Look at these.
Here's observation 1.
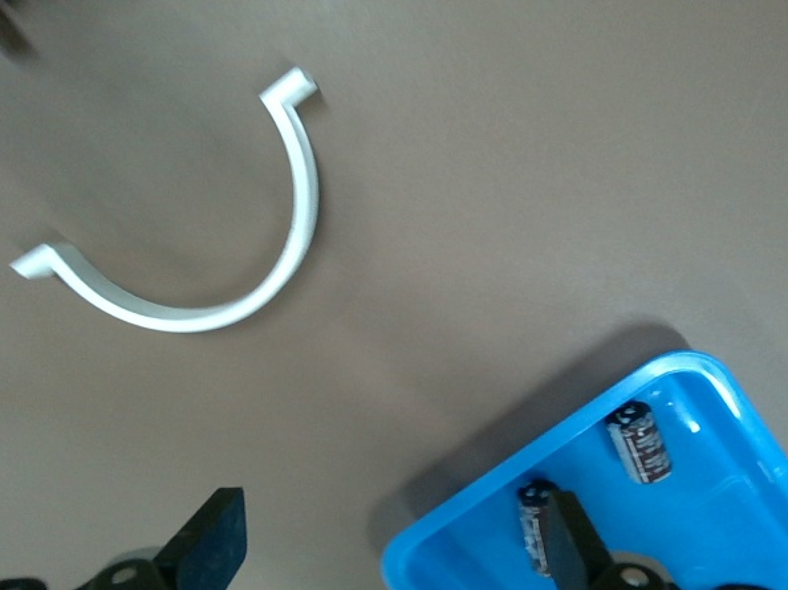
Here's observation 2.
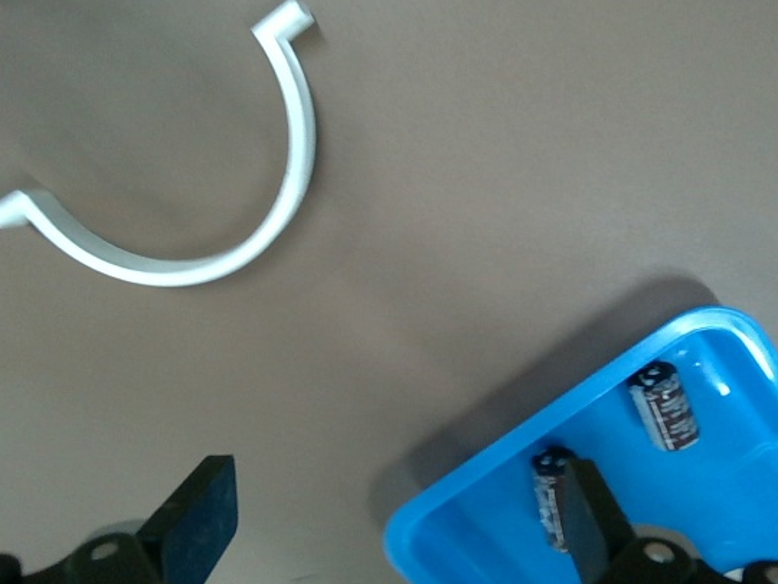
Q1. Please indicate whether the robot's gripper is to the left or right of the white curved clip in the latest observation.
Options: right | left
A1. right

